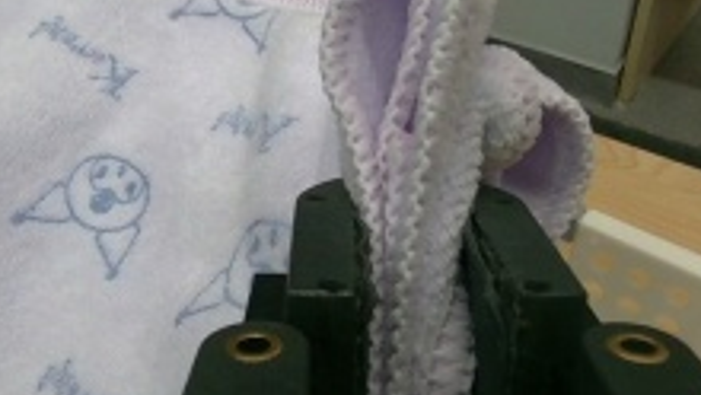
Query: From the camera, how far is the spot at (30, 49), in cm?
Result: About 15.6 centimetres
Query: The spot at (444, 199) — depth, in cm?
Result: About 9.4 centimetres
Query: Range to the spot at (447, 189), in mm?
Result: About 95 millimetres
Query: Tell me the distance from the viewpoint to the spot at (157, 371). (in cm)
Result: About 11.4 centimetres
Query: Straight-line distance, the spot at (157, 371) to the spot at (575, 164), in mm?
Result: About 78 millimetres
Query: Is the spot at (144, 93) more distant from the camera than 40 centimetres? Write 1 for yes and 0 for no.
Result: 0
